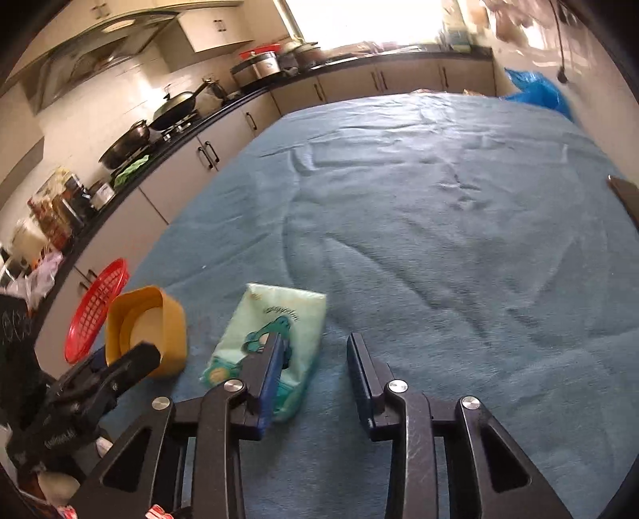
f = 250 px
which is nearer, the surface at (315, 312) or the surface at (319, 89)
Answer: The surface at (315, 312) sits closer.
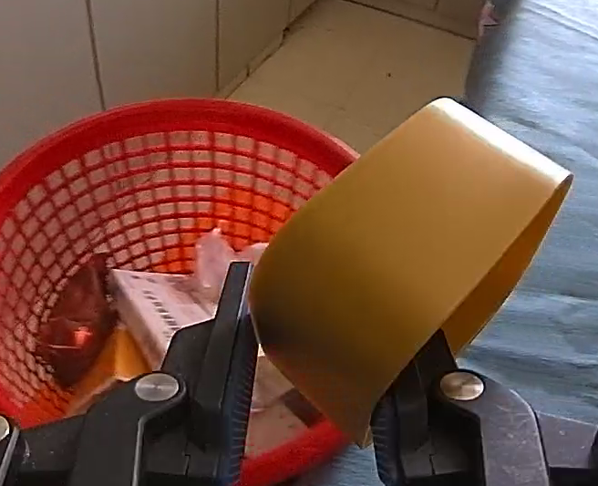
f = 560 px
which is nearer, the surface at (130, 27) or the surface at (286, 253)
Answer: The surface at (286, 253) sits closer.
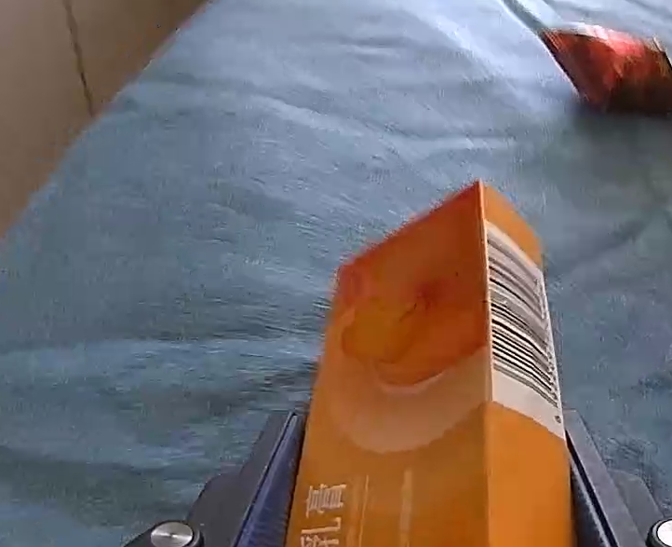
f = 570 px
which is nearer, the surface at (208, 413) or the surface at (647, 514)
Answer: The surface at (647, 514) sits closer.
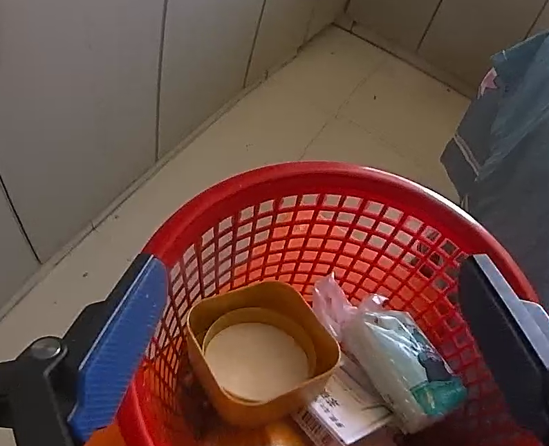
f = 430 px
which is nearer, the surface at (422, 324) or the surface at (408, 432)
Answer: The surface at (408, 432) sits closer.
